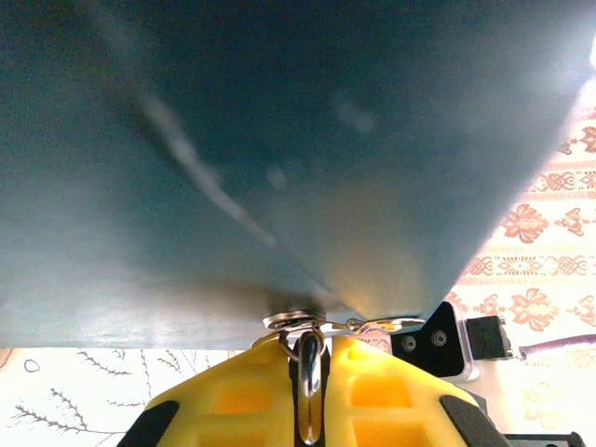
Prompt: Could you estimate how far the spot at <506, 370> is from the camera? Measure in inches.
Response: Roughly 7.5 in from the viewpoint.

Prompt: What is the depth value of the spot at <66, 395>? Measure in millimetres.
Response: Depth: 99 mm.

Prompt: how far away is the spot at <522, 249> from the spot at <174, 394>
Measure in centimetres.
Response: Looks like 65.9 cm.

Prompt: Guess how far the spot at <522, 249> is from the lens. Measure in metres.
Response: 0.597 m from the camera.

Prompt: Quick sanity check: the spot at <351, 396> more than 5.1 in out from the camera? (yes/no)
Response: No.

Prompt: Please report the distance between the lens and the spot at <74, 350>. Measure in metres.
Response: Maybe 0.102 m.

